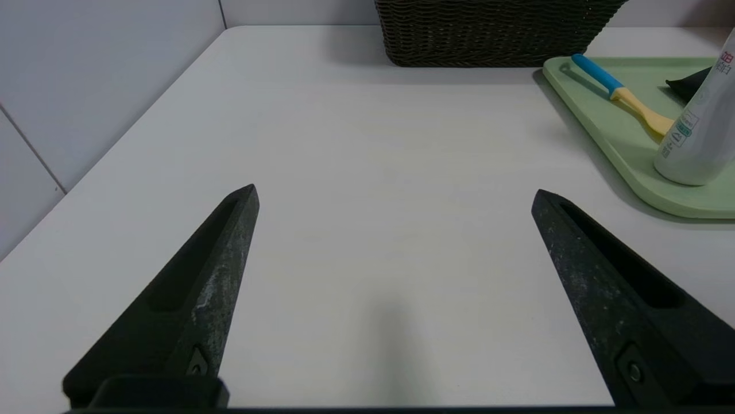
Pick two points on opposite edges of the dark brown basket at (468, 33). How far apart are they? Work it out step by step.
Physical span ≈ 23.6 cm
Edge pixels: (383, 33), (597, 33)
Span in pixels = 597 - 383 = 214 px
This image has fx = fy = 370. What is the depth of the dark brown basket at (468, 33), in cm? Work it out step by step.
Distance = focal length * physical span / span in pixels = 370 * 23.6 / 214 = 40.8 cm
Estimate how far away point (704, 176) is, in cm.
26.2
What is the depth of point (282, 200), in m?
0.272
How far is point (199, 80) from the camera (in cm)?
43.1
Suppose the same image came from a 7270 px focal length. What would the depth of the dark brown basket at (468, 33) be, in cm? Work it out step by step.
Distance = focal length * physical span / span in pixels = 7270 * 23.6 / 214 = 801.7 cm
